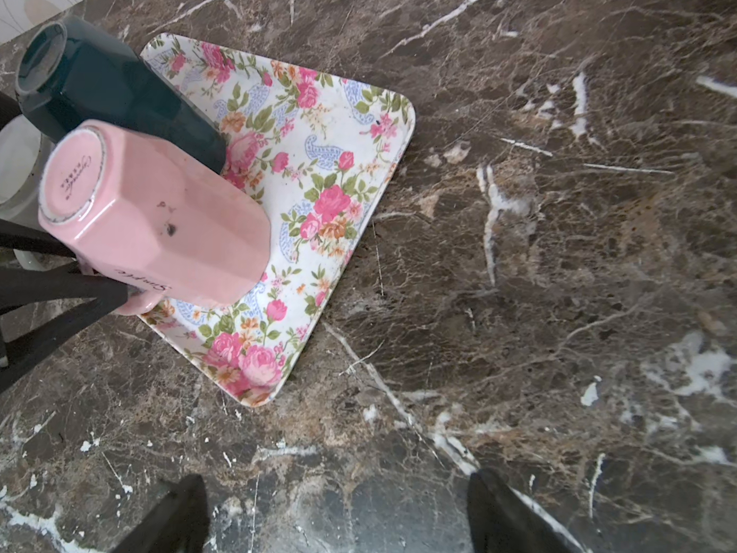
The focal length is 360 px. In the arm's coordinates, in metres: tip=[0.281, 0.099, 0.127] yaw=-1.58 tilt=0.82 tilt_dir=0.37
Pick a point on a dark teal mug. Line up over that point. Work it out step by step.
Dark teal mug: at (117, 92)
Where the gripper would land: (414, 440)
Offset right in the image ≈ -0.150 m
Offset up in the image ≈ 0.189 m
Image right, in the arm's axes = (cos(yaw), sin(yaw)) = (cos(-1.58), sin(-1.58)) = (-0.009, -1.000)
Image up, in the arm's axes = (-sin(yaw), cos(yaw)) = (1.000, -0.009)
Move = offset right · image right + offset up · image up = -0.150 · (-0.009, -1.000) + 0.189 · (1.000, -0.009) = (0.190, 0.148) m
New position = tip + move = (0.281, 0.099) + (0.190, 0.148) = (0.471, 0.247) m
Distance to move = √(0.190² + 0.148²) = 0.241 m
Lined up before moving (within 0.02 m)? 0.241 ≥ 0.02, so no
